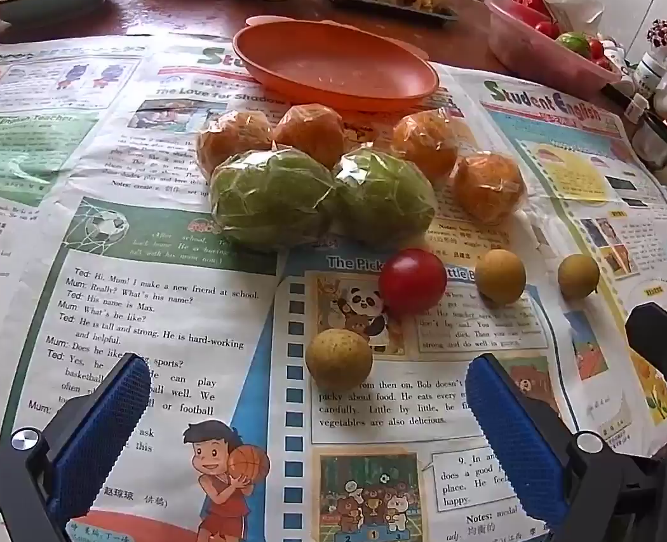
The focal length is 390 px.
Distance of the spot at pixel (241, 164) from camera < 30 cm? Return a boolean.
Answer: True
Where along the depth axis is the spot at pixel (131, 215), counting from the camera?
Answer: About 17.2 cm from the camera.
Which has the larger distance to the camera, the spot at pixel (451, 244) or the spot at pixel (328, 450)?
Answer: the spot at pixel (451, 244)
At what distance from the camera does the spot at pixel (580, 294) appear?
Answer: It's about 19.4 cm away.
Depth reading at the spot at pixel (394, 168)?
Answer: About 17.2 cm from the camera.
